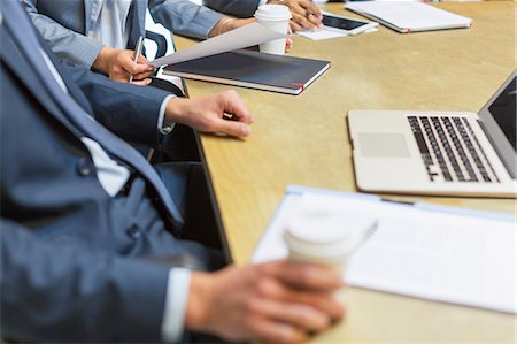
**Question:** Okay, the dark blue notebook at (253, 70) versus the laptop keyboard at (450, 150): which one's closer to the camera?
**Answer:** the laptop keyboard

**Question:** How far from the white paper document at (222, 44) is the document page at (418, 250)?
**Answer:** approximately 0.599 meters

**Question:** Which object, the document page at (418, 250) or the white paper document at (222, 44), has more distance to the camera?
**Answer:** the white paper document

